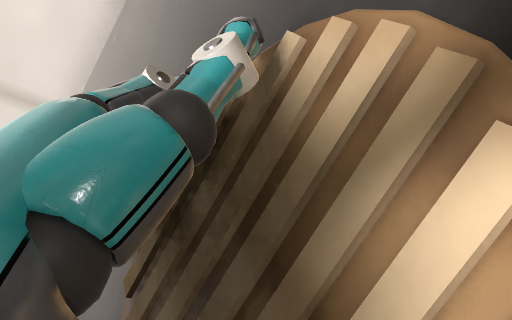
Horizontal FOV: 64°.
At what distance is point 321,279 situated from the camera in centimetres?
6.7

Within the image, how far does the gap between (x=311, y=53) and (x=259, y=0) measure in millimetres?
80

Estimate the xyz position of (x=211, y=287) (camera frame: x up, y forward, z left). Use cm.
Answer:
(-3.0, 9.7, 1.1)

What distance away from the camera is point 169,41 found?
0.830 ft

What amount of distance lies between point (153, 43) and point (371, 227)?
0.257 m

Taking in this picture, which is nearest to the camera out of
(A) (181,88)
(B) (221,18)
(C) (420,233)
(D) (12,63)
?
(C) (420,233)

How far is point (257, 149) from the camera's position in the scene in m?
0.097

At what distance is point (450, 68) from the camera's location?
0.197 ft

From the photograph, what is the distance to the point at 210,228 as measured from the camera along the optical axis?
10.3cm

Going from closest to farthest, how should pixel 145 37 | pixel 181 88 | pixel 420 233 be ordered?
pixel 420 233 → pixel 181 88 → pixel 145 37

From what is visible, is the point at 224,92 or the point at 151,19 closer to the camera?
the point at 224,92

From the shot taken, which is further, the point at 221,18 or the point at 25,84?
the point at 25,84

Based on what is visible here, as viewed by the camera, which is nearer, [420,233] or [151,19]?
[420,233]

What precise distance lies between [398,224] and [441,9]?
4.9 cm

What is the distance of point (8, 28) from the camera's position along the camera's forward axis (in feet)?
1.636

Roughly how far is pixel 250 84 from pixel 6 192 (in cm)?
5.2

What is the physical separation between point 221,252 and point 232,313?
0.016 meters

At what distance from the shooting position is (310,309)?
0.224 ft

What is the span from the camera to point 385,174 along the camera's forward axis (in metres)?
0.063

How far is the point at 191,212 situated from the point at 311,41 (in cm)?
5.6

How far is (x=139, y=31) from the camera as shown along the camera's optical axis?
34.4 cm

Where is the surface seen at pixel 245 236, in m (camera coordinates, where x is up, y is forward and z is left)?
(-0.017, 0.093, 0.002)

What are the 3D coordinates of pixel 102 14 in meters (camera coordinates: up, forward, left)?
(0.184, 0.517, 0.194)
